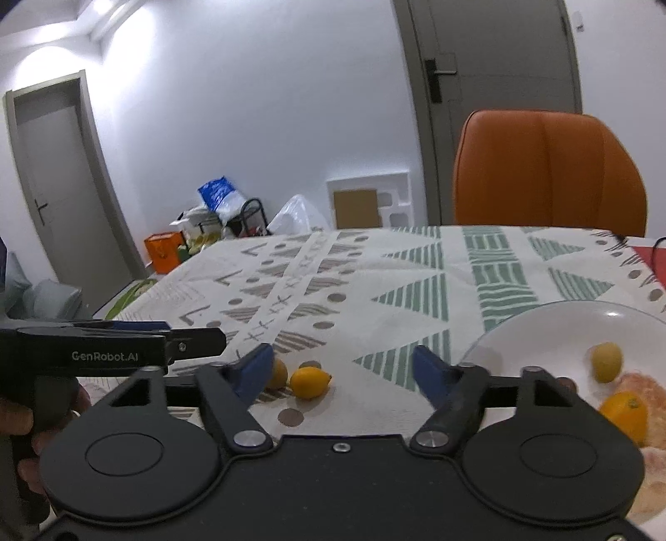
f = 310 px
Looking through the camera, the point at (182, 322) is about 0.34m away.
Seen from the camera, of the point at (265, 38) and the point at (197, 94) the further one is the point at (197, 94).
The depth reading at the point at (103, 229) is 2.11m.
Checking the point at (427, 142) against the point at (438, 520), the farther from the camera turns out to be the point at (427, 142).
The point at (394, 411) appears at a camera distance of 0.19m.
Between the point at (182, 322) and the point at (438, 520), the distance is 0.37m.
